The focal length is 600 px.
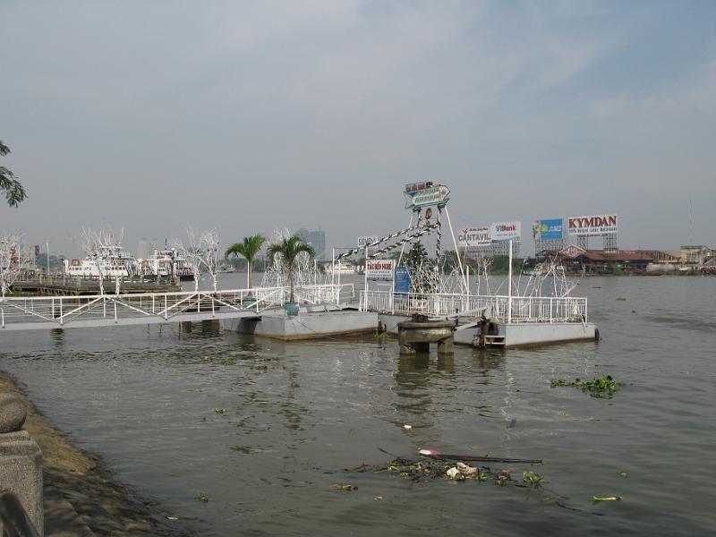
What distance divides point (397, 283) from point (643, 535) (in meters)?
23.9

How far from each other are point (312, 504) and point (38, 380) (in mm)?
12911

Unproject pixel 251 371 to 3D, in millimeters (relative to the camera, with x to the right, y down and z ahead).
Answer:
(-3511, 3394, 19734)

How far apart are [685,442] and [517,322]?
1446 cm

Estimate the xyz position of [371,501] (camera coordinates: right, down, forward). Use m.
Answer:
(0.20, 3.40, 8.76)

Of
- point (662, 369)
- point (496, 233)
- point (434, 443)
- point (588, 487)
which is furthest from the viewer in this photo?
point (496, 233)

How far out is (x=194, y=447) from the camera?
11.4 metres

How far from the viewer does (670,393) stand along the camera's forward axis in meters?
16.9

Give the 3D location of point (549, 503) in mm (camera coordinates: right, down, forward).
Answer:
(2815, 3444, 8812)

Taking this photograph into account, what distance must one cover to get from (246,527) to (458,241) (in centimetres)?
2432

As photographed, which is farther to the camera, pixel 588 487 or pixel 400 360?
pixel 400 360

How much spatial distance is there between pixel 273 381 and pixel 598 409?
29.7 feet

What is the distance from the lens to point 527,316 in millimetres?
27594

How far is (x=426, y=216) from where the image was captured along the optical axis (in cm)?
3341

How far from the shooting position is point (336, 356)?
23.3 meters

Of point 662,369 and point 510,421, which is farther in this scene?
point 662,369

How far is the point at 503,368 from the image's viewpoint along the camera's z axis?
68.8 ft

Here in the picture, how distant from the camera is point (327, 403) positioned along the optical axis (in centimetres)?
1526

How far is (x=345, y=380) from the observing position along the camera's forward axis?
1834 cm

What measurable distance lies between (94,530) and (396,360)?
16.9 metres

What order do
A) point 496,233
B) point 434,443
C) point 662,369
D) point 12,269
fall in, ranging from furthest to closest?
point 12,269, point 496,233, point 662,369, point 434,443

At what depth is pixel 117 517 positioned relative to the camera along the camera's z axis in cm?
710

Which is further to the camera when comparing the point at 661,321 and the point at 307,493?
the point at 661,321
